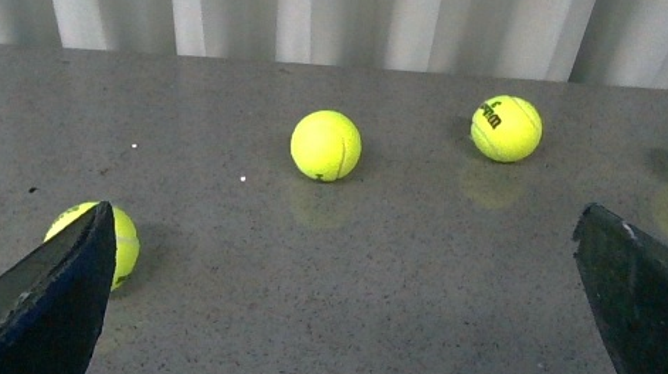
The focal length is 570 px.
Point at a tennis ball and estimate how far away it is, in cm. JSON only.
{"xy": [326, 136], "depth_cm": 52.3}
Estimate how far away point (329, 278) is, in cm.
45.0
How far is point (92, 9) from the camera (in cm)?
74.8
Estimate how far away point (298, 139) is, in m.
0.54
